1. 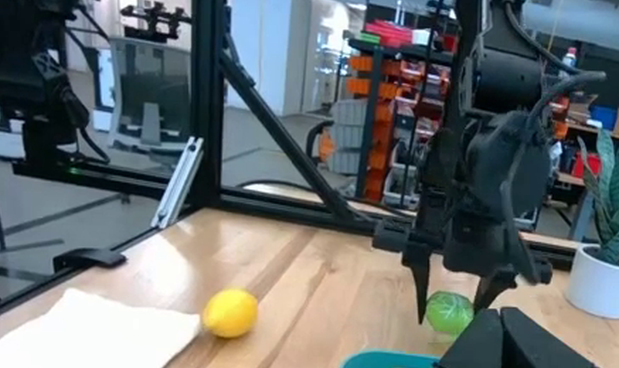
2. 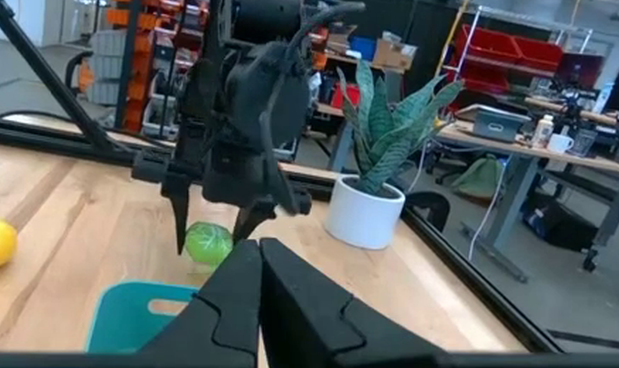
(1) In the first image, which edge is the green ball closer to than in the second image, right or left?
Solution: Right
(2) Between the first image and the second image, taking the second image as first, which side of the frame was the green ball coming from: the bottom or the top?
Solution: The top
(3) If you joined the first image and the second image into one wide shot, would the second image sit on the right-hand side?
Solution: Yes
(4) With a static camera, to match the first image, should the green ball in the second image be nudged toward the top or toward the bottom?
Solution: Toward the bottom
